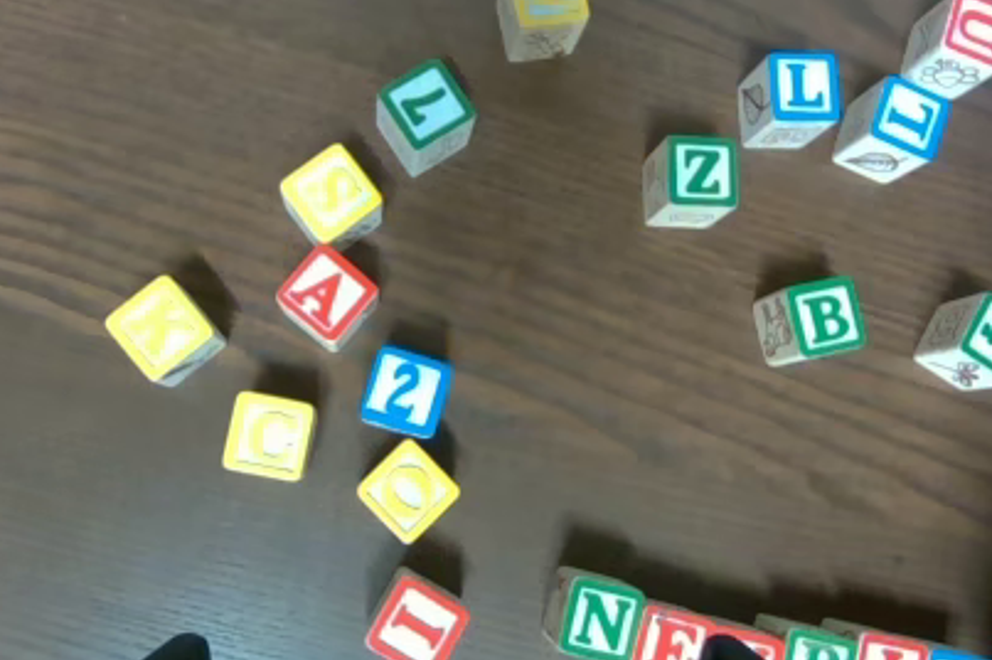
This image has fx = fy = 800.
I need to know whether the yellowish block at <328, 190> is too wide for fingers that open to 2 centimeters. Is it? Format: JSON -> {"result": true}
Going from the yellow-faced block at <409, 493> to the yellowish block at <328, 190>, what are the camera-frame left/right, up/down and forward/back distances? Answer in cm. Positive means left and down and forward. Format: JSON -> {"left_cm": 3.2, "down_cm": -11.8, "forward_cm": 0.6}
As the camera sees it, how much left or right, up or down, and forward or back does the yellow-faced block at <409, 493> need to travel to get to the red-framed cube at <328, 296>? Answer in cm. Positive means left and down and forward. Format: JSON -> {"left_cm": 3.1, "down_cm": -7.6, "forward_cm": 0.2}
Is the yellow-faced block at <409, 493> too wide to fit in a gripper that opens to 1 centimeter? Format: JSON -> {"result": true}
Would a 5.8 centimeters gap between the fingers be too small for the red-framed cube at <328, 296>? Format: JSON -> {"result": false}
